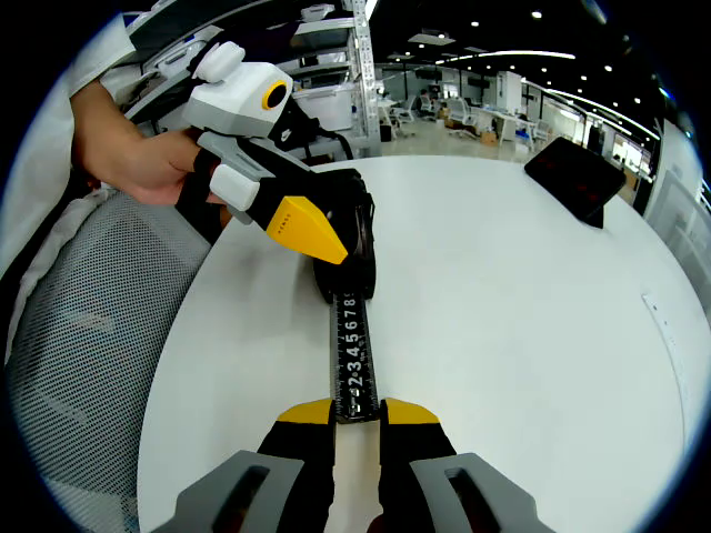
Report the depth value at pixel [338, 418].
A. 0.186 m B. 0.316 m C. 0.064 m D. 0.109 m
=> D
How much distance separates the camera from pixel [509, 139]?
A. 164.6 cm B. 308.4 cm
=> B
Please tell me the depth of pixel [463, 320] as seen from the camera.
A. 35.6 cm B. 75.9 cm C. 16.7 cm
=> C
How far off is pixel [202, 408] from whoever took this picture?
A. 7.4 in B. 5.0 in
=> B
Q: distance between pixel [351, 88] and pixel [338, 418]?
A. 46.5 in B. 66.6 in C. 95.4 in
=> A
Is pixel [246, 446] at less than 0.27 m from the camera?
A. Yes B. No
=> A
